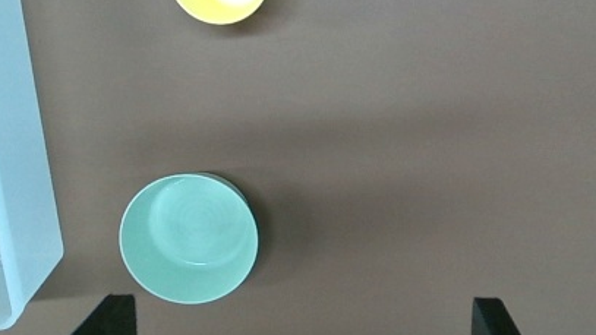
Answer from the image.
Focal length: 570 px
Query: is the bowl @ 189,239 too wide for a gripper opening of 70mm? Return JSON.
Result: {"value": true}
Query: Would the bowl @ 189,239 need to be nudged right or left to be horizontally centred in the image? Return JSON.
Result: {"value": "right"}
